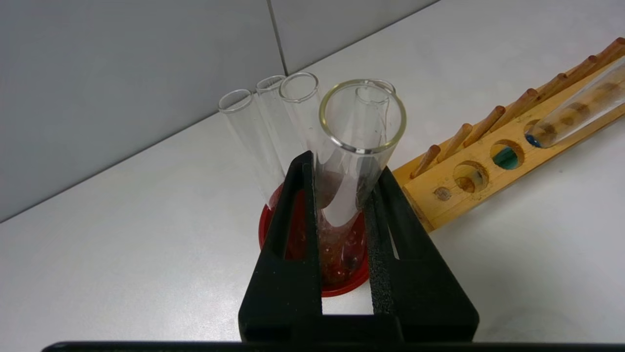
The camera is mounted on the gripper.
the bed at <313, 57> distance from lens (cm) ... Not visible
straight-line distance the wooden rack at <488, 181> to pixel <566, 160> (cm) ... 15.5
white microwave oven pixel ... No white microwave oven visible
